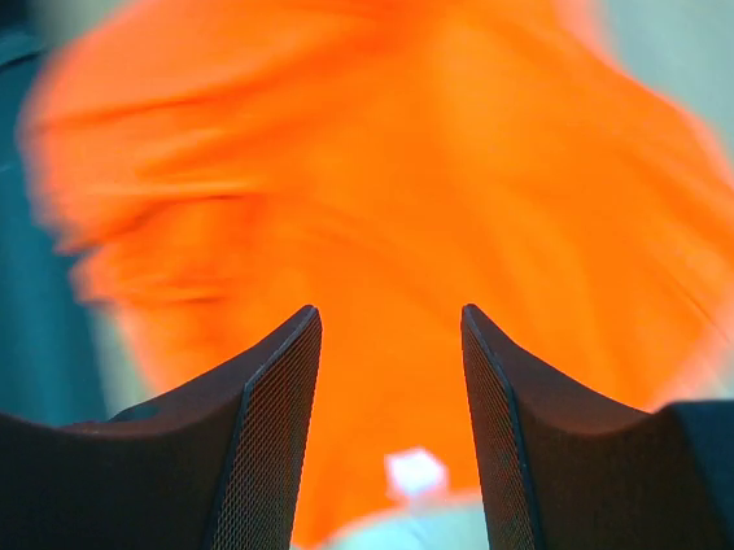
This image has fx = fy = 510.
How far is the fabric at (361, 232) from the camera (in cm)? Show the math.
Physical size ≈ 37.7 cm
Endpoints: (154, 386), (605, 53)
Size in pixels = √((605 - 154)² + (386 - 53)²) = 561 px
Distance = focal length × physical size / size in pixels = 510 × 37.7 / 561 = 34.3 cm
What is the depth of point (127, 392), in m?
0.358
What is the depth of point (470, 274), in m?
0.324
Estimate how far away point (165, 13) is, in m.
0.364
